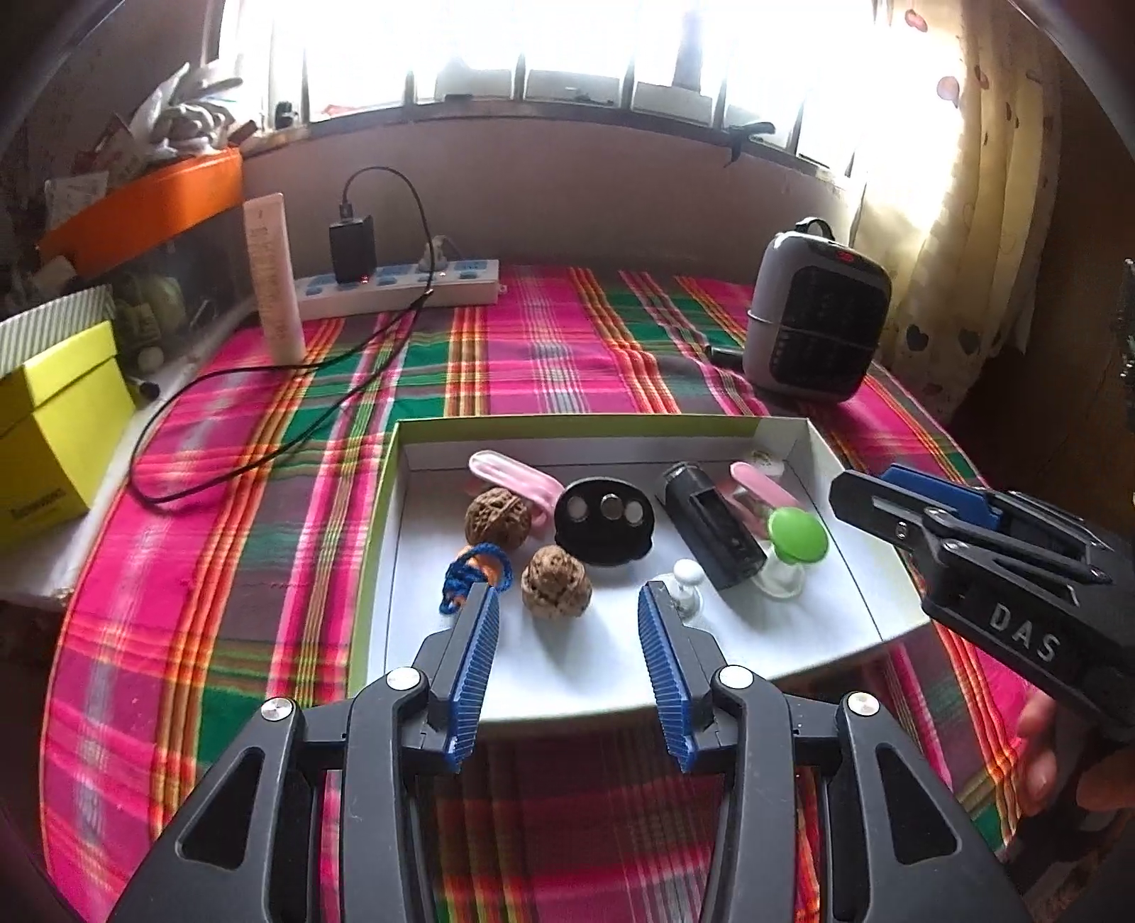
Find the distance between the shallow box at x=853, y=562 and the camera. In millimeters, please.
roughly 203 mm

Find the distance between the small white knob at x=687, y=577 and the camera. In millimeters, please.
roughly 161 mm

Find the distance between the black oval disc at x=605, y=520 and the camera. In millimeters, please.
roughly 197 mm

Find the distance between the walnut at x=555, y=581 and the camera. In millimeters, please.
roughly 160 mm

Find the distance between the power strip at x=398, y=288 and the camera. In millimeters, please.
roughly 370 mm

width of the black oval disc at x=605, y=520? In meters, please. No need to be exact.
roughly 0.05 m

